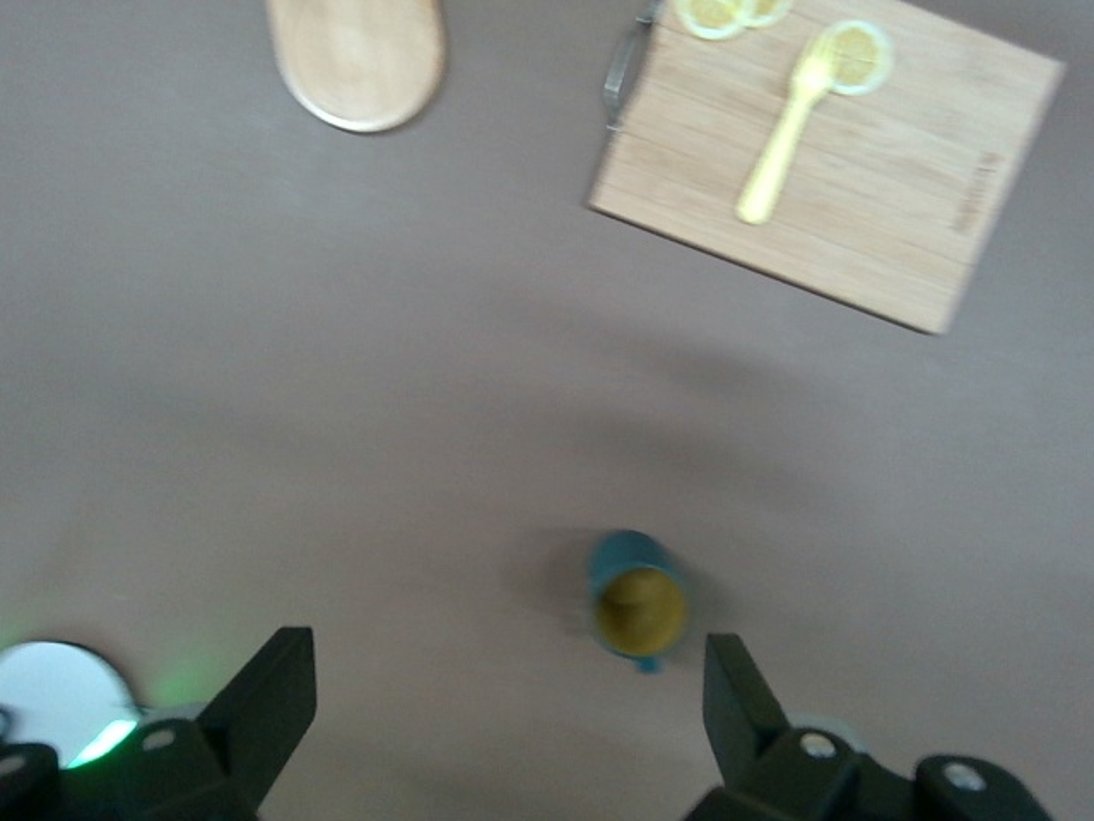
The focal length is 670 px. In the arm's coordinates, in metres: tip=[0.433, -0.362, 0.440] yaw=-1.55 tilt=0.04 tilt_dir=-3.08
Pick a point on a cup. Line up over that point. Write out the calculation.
Cup: pixel (640, 608)
Going straight down, the gripper lands at: (540, 425)
Error right in the picture ≈ 0.084 m
Error up in the picture ≈ -0.156 m
Picture right, in the arm's axes = (cos(yaw), sin(yaw)) = (cos(-1.55), sin(-1.55)) = (0.021, -1.000)
Picture up, in the arm's axes = (-sin(yaw), cos(yaw)) = (1.000, 0.021)
Move = error right × picture right + error up × picture up = 0.084 × (0.021, -1.000) + (-0.156) × (1.000, 0.021) = (-0.154, -0.087) m
Goal = tip + move = (0.433, -0.362) + (-0.154, -0.087) = (0.279, -0.449) m
Length of the move = √((-0.154)² + (-0.087)²) = 0.177 m
Lined up already (within 0.02 m)? 0.177 ≥ 0.02, so no
